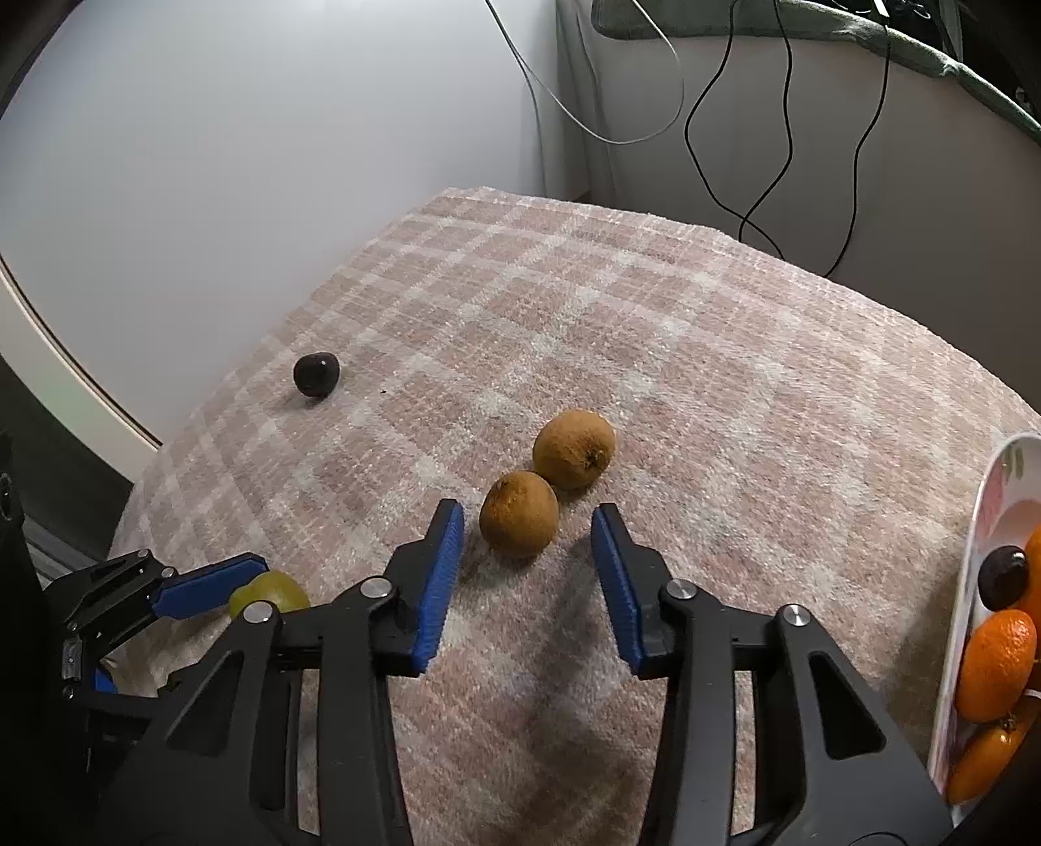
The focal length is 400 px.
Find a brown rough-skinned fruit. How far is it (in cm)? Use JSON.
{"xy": [572, 450], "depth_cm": 12.7}
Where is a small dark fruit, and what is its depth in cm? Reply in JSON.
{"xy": [316, 374], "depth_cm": 18.5}
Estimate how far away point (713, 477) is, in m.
0.129
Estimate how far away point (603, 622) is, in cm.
10.9
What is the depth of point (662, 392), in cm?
15.4
